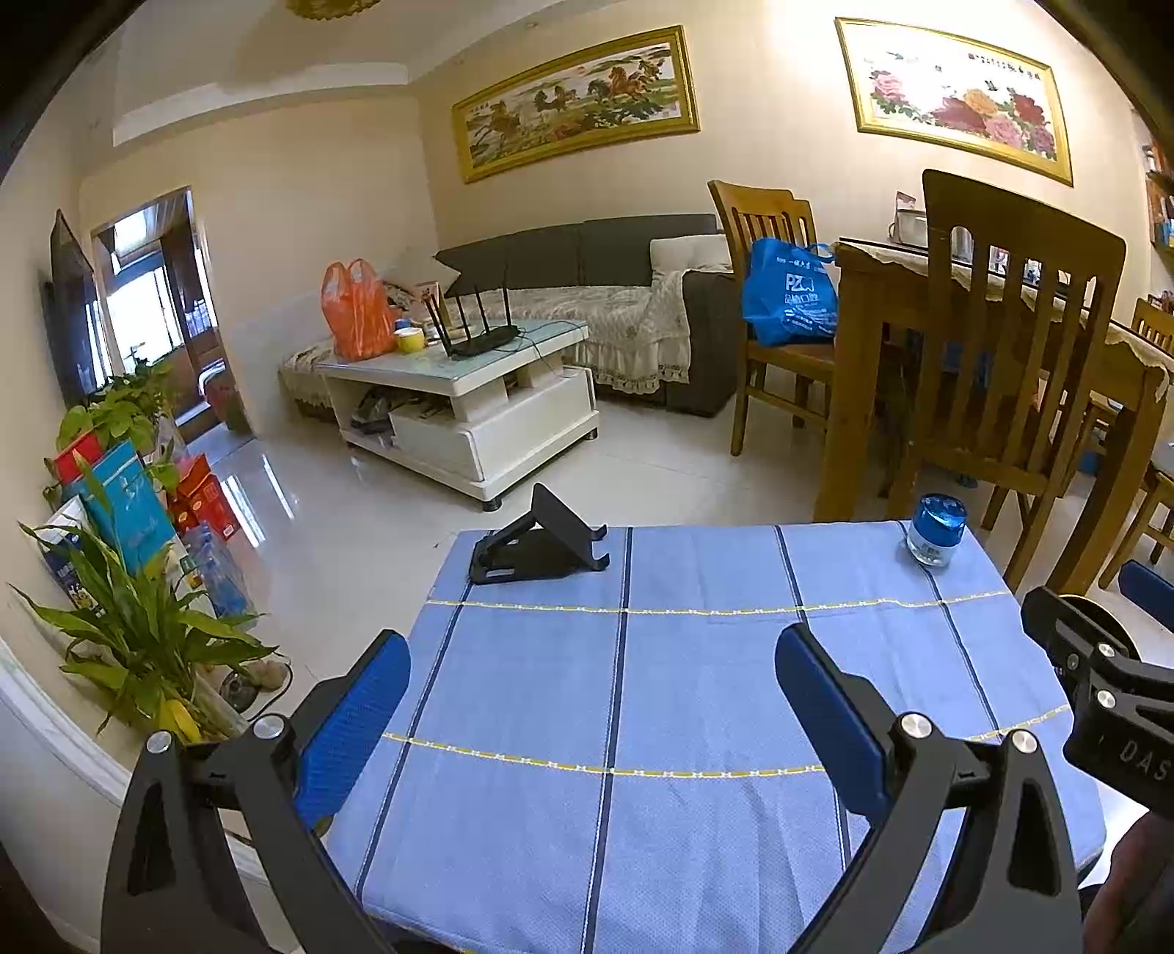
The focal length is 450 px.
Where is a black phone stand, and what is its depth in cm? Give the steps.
Position in the image: (548, 548)
Edge pixels: (533, 492), (540, 578)
Size in pixels = sqrt((540 - 533)^2 + (578 - 492)^2) = 86 px
Real size: about 8.9 cm
Distance from the camera = focal length * real size / size in pixels = 450 * 8.9 / 86 = 46.6 cm
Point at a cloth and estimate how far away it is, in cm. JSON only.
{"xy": [593, 766], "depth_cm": 28.4}
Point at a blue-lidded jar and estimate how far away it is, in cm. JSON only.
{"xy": [939, 521], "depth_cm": 35.9}
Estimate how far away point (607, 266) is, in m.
2.219
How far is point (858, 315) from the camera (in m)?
0.692
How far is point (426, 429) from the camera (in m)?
1.400
